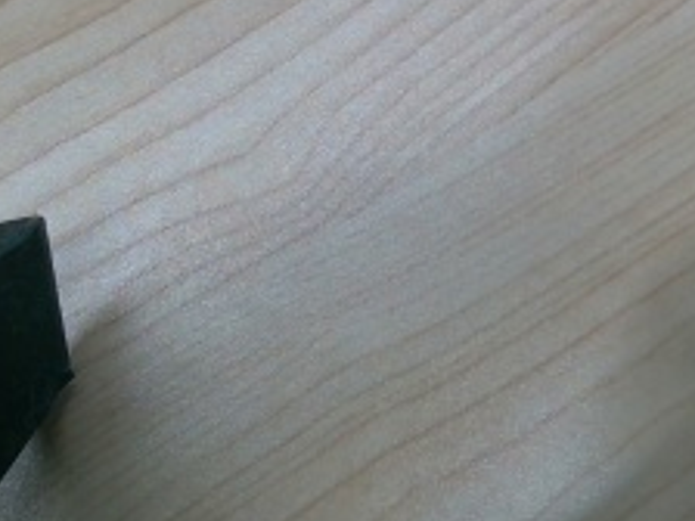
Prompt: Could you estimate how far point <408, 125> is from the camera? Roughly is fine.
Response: 11 cm

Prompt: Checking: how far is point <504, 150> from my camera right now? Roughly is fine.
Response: 11 cm

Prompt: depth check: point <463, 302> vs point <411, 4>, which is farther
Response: point <411, 4>

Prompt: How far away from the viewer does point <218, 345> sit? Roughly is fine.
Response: 10 cm

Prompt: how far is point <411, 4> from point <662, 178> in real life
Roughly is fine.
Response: 5 cm

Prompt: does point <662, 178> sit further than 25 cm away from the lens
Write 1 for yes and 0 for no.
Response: 0

